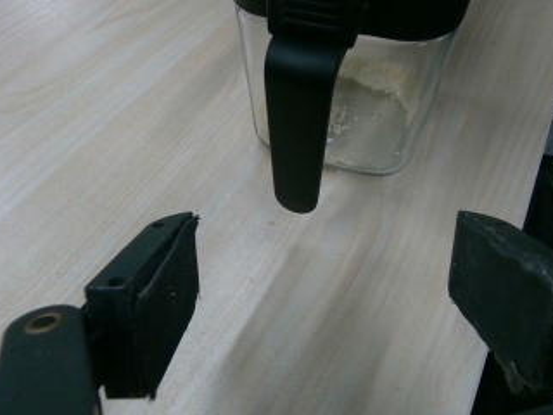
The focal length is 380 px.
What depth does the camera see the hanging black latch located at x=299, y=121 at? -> About 104 mm.
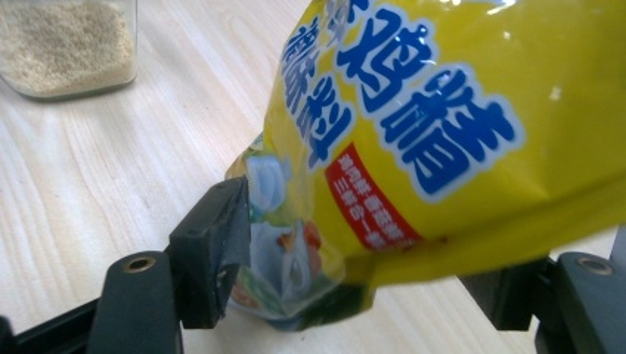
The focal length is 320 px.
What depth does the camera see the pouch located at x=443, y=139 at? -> About 63 mm.
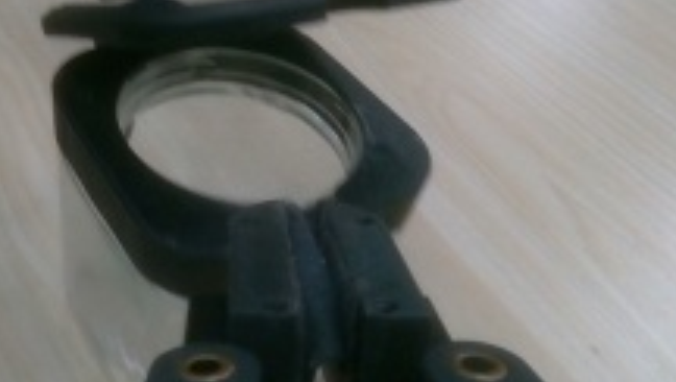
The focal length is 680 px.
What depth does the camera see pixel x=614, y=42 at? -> About 421 mm.
